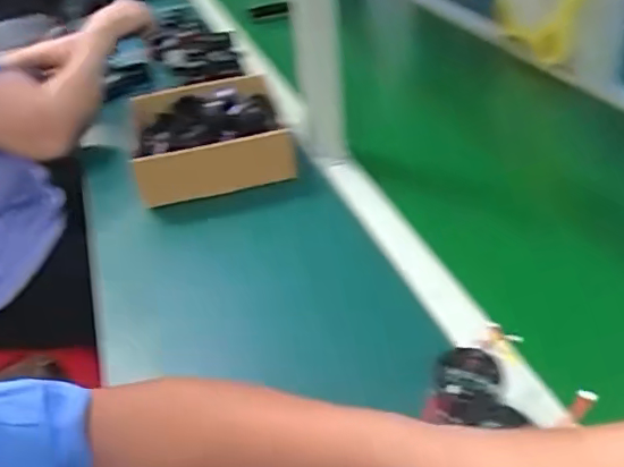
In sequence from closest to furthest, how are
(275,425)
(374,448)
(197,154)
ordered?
(374,448) → (275,425) → (197,154)

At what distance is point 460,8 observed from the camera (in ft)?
4.36

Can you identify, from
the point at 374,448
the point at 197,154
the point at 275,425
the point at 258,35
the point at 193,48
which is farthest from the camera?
the point at 258,35

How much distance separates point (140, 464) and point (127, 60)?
3.105ft

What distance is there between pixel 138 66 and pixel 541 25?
0.69 m

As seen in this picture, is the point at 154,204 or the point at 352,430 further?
the point at 154,204

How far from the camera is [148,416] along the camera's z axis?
1.106 feet

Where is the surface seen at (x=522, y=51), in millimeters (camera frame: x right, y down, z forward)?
(376, -326, 1134)

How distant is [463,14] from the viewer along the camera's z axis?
133.2 cm

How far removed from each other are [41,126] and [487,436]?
2.331 feet

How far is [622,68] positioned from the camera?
107.7 centimetres

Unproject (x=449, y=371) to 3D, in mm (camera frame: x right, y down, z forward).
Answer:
(107, 107, 492)

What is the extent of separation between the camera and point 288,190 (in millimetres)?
784

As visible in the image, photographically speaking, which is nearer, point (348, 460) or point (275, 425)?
point (348, 460)

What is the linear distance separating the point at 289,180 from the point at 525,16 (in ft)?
1.73

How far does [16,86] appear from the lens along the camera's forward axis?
2.527ft

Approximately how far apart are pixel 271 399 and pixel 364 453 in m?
0.07

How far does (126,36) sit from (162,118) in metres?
0.36

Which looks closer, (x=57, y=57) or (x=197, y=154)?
(x=197, y=154)

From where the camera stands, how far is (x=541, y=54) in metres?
1.11

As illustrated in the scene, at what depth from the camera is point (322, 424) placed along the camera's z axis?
0.979 feet

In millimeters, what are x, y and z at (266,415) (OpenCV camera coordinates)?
(-23, 90, 314)

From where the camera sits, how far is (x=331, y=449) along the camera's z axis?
11.28 inches
